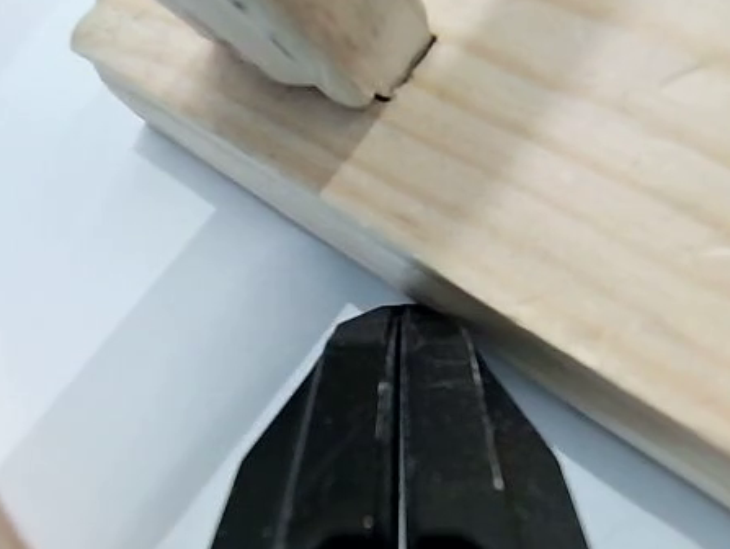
[request] Can you tell how far the spot at pixel 714,513 is from the camera in mm?
[reply] 74 millimetres
[request] how far away is the spot at pixel 93,500 from the camera in this shot
[mm]
[reply] 97 millimetres
[request] Has the spot at pixel 556,224 got more than 100 millimetres of space between it and the camera? True or false?
[reply] false
[request] farther from camera: the spot at pixel 658,244 or the spot at pixel 226,175?
[reply] the spot at pixel 226,175
[request] Give the depth of the spot at pixel 689,185 relative to the camera. [mm]
[reply] 65 millimetres
